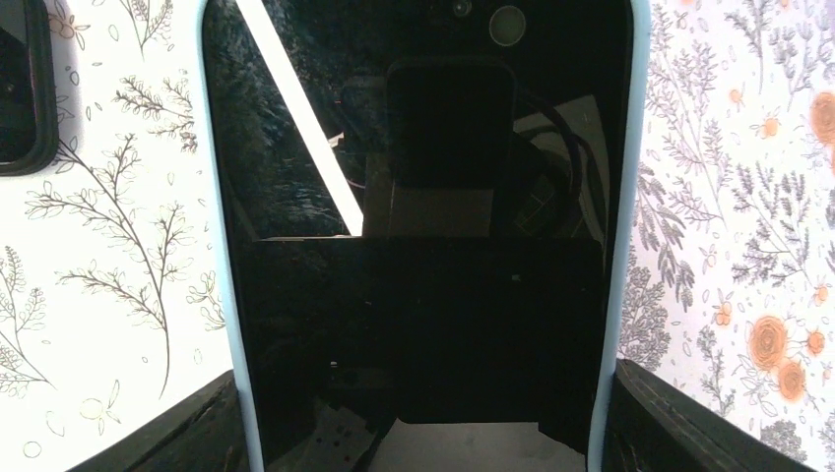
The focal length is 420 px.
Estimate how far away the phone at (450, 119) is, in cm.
6.4
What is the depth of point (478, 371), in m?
0.079
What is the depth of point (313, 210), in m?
0.072
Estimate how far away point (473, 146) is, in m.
0.069
